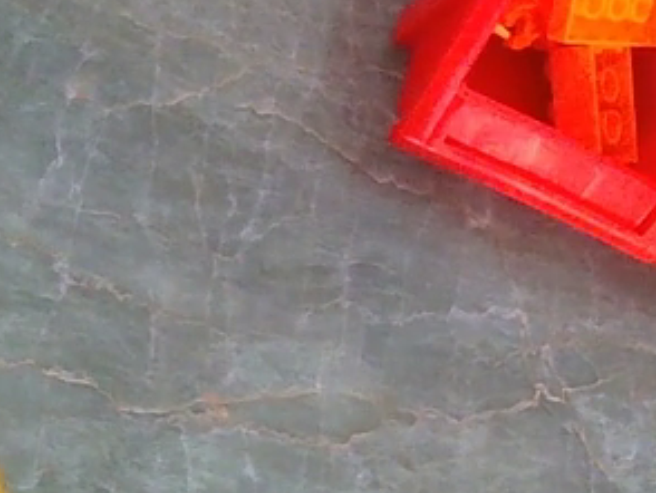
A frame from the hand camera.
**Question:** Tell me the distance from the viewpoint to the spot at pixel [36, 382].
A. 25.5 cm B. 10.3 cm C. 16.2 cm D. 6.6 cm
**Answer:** A

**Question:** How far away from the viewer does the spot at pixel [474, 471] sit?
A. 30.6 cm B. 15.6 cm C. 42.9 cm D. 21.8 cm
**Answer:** A

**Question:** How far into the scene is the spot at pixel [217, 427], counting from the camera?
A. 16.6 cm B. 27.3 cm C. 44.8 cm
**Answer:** B

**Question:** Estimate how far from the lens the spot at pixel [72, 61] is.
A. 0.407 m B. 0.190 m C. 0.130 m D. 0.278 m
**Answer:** D

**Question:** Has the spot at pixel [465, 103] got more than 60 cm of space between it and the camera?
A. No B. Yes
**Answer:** A

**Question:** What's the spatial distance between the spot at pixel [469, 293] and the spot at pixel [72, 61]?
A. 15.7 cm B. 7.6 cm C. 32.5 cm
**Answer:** A

